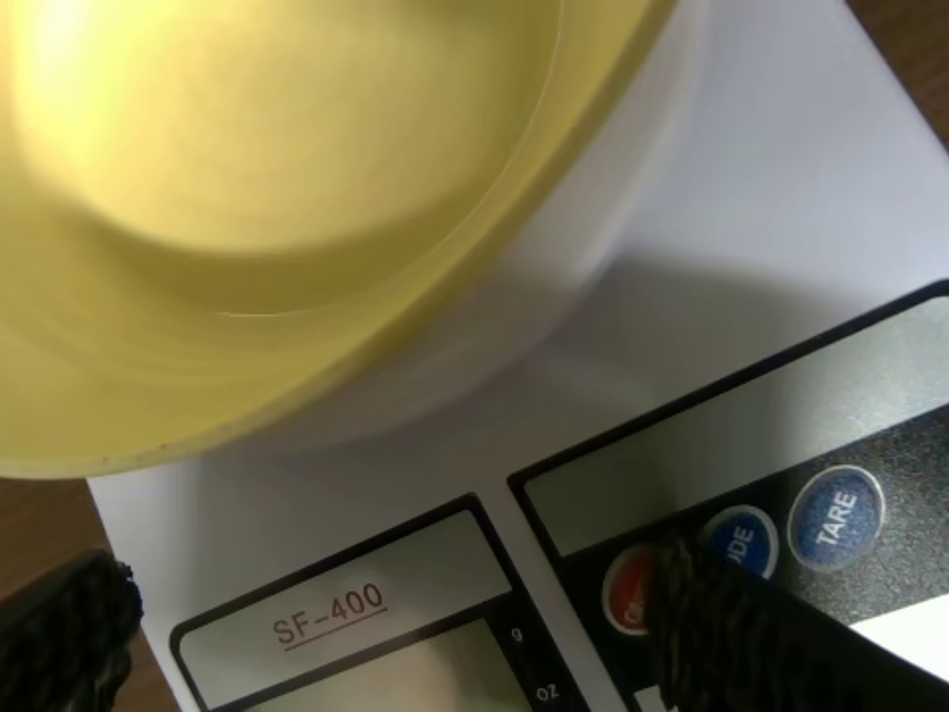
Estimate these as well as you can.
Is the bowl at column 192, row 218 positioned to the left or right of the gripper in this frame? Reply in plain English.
From the hand's current position, the bowl at column 192, row 218 is to the left.
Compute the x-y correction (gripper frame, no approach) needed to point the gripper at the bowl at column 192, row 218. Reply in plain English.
In the gripper frame, pointing the fingers straight at the bowl at column 192, row 218 calls for a shift of 0.031 metres left and 0.047 metres up.
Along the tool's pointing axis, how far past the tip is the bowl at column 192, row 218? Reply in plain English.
For the fingertips to be even with the bowl at column 192, row 218, the arm must advance 0.030 metres.
